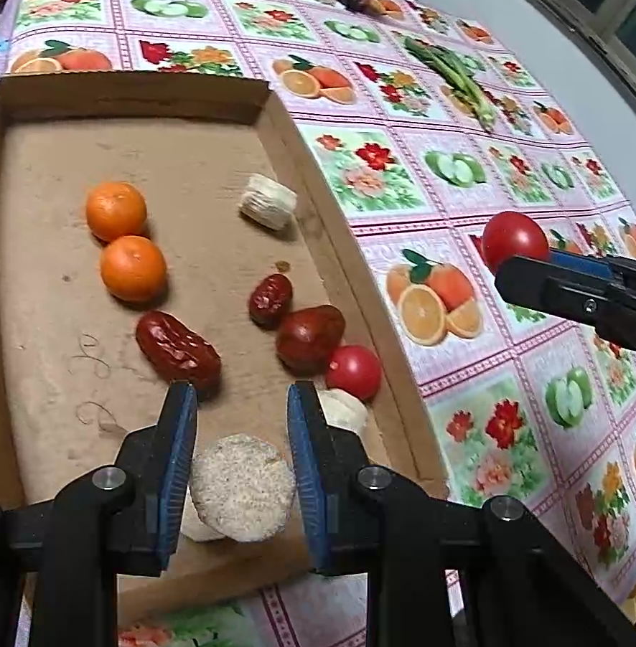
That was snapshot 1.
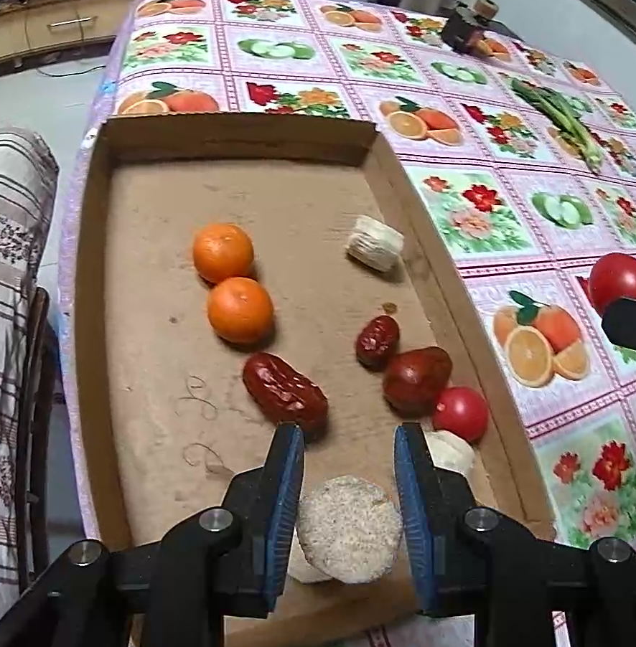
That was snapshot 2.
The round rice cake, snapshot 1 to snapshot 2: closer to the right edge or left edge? right edge
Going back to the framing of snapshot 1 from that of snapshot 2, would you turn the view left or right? right
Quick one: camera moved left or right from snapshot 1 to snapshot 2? left
